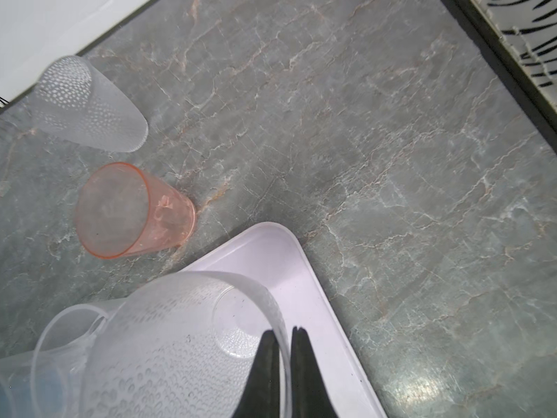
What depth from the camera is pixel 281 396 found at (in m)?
0.077

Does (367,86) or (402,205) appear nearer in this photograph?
(402,205)

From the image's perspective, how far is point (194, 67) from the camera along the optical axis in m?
0.289

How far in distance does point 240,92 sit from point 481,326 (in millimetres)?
308

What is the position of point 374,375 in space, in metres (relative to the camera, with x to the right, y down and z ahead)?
(0.082, 0.133, 0.199)

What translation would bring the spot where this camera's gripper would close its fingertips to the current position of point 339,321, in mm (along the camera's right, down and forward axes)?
(54, 45, 116)

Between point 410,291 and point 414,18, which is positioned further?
point 414,18

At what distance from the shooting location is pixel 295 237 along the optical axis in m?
0.216

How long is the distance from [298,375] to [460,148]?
0.757 feet

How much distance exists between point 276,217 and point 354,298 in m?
0.101

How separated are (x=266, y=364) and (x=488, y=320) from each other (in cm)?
21.0

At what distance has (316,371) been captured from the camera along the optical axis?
0.070 meters

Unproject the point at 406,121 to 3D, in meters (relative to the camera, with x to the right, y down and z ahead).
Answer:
(0.122, -0.078, 0.221)

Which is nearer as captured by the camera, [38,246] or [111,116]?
[111,116]

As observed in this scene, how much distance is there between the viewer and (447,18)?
22.4 cm

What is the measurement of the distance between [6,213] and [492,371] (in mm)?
575

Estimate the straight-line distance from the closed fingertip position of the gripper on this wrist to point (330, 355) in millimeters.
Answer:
140

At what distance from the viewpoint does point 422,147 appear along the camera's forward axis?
0.702ft

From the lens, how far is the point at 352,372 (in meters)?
0.200

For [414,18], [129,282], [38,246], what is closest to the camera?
[414,18]

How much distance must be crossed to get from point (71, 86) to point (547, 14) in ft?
1.479

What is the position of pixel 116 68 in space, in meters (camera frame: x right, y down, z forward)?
(-0.218, -0.178, 0.319)

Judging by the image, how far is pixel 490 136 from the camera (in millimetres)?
202

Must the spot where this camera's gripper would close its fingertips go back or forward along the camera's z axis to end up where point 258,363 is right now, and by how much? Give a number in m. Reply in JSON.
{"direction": "back", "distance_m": 0.021}

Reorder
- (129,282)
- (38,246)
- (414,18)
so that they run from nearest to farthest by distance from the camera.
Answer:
(414,18)
(129,282)
(38,246)

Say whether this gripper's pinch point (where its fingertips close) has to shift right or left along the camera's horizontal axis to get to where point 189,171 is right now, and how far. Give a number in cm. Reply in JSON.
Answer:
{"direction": "left", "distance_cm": 10.2}

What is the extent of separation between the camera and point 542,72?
22.9 centimetres
